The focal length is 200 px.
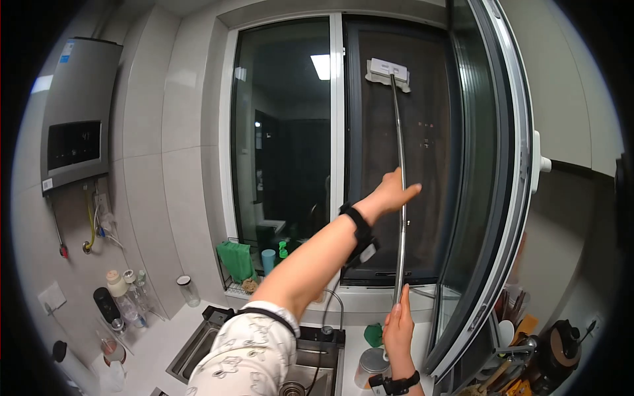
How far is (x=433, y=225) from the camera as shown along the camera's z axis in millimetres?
860

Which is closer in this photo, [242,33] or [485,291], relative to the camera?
[485,291]

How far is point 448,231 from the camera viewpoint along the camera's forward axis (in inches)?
29.30

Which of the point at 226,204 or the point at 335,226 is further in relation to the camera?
the point at 226,204

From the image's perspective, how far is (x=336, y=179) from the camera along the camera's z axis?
30.69 inches

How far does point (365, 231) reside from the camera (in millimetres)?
310

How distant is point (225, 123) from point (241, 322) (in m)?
0.829

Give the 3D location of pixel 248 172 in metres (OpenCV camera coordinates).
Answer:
(-0.432, -0.190, 1.150)

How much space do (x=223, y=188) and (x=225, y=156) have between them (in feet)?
0.477

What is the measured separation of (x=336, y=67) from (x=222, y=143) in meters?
0.579

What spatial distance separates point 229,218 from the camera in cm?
86.2

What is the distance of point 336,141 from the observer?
29.26 inches

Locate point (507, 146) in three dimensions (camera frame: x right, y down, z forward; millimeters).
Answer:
(323, -101, 226)

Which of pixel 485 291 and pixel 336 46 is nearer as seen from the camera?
pixel 485 291

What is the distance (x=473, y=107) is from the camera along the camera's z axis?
0.554 metres

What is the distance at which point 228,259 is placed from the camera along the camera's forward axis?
794 millimetres

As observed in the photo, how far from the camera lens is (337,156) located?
756 mm

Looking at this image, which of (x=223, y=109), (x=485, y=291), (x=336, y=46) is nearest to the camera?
(x=485, y=291)

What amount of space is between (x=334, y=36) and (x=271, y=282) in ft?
2.901

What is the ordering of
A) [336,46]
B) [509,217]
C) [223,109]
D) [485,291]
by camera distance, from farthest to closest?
[223,109] → [336,46] → [485,291] → [509,217]

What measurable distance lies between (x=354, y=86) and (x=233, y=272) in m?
0.968

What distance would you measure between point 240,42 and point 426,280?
152.8 centimetres

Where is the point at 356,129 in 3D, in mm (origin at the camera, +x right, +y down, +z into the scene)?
(148, -311, 790)
